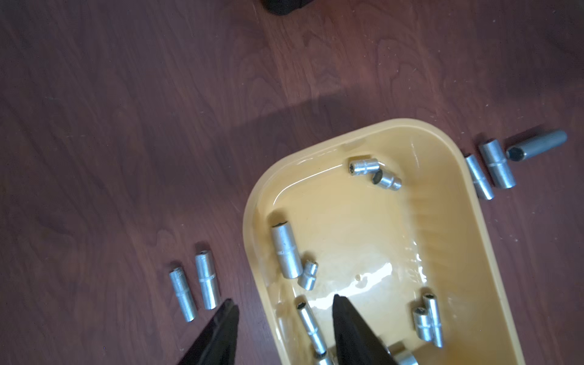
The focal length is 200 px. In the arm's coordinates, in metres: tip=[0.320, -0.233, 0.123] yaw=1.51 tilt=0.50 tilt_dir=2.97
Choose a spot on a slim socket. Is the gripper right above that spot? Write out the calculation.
Slim socket: at (310, 326)
Spot straight below the gripper: (282, 246)
Offset right in the picture ≈ 0.027 m
Offset up in the picture ≈ -0.074 m
Picture right, in the arm's axes = (cos(yaw), sin(yaw)) = (cos(1.51), sin(1.51)) = (0.061, 0.998)
Picture up, in the arm's axes = (-sin(yaw), cos(yaw)) = (-0.998, 0.061)
Move = offset right * picture right + offset up * picture up = 0.027 * (0.061, 0.998) + (-0.074) * (-0.998, 0.061) = (0.075, 0.022) m
Target = tip + move = (0.320, -0.233) + (0.075, 0.022) = (0.395, -0.211) m
Distance to move = sqrt(0.075^2 + 0.022^2) = 0.078 m
Lined up (within 0.02 m)? 0.078 >= 0.02, so no
